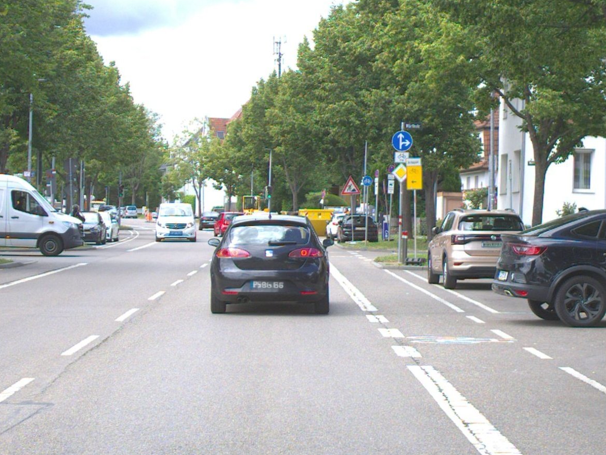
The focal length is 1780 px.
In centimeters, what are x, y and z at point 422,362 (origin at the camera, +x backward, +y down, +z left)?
(-1786, 134, -119)

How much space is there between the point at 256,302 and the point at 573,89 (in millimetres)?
19835

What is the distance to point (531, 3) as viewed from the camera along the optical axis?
2985 centimetres

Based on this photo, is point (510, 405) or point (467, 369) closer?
point (510, 405)

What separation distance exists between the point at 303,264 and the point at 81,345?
6.11 meters

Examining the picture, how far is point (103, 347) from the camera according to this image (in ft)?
63.7

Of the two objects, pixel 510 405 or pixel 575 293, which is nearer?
pixel 510 405

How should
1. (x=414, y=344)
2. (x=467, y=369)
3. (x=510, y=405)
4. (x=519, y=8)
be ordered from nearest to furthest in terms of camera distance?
(x=510, y=405)
(x=467, y=369)
(x=414, y=344)
(x=519, y=8)

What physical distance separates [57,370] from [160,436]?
494 cm

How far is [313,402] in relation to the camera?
14120 millimetres

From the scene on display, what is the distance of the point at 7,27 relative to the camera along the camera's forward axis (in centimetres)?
4281

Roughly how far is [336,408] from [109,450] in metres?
2.80

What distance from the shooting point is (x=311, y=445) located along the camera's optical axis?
11368 mm

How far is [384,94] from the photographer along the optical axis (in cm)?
6871

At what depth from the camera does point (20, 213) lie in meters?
56.6

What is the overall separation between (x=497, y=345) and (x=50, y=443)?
9.36 meters

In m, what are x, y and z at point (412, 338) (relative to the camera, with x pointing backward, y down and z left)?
(-20.86, 1.29, -1.27)

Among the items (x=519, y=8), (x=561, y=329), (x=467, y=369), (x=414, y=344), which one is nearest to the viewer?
(x=467, y=369)

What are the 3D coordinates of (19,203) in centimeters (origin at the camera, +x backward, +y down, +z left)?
(-5662, -76, 903)

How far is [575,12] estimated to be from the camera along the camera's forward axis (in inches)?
1372

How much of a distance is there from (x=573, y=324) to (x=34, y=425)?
12832 mm

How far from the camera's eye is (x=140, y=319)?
79.5 feet
